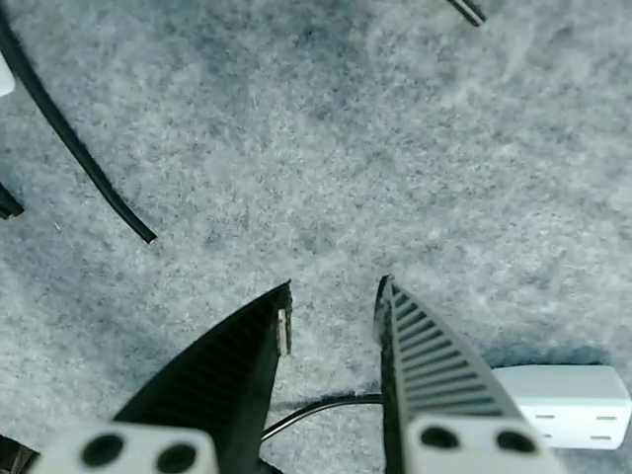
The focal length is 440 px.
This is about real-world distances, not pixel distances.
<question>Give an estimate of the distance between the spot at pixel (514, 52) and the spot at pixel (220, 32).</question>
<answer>12.1 centimetres</answer>
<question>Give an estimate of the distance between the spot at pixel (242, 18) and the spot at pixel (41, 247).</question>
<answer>17.7 centimetres</answer>
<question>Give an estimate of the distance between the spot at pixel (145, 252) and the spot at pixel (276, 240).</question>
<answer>7.8 centimetres</answer>
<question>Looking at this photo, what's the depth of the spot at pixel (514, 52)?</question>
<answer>17.8 centimetres</answer>
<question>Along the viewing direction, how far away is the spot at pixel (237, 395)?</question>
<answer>9.3 centimetres</answer>
